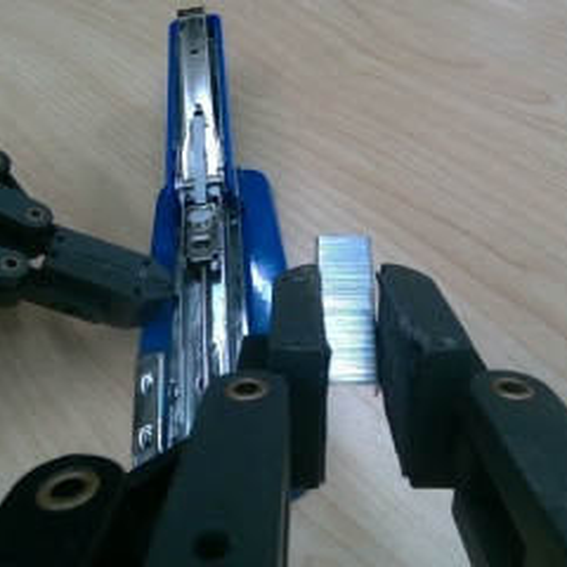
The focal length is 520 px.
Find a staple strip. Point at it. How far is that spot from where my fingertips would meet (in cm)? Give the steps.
Where the fingertips would meet: at (349, 313), depth ≈ 11.2 cm
Staple strip: at (346, 303), depth ≈ 9.6 cm
Forward = object depth − fingertip depth = 9.6 − 11.2 = -1.6 cm
Right of the fingertips ≈ -0.2 cm
Down from the fingertips ≈ -0.3 cm
Straight-line distance = √(forward² + right² + down²) = √((-1.6)² + (-0.2)² + (-0.3)²) = 1.6 cm
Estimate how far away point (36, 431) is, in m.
0.175
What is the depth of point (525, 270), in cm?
19.6
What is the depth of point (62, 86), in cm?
28.5
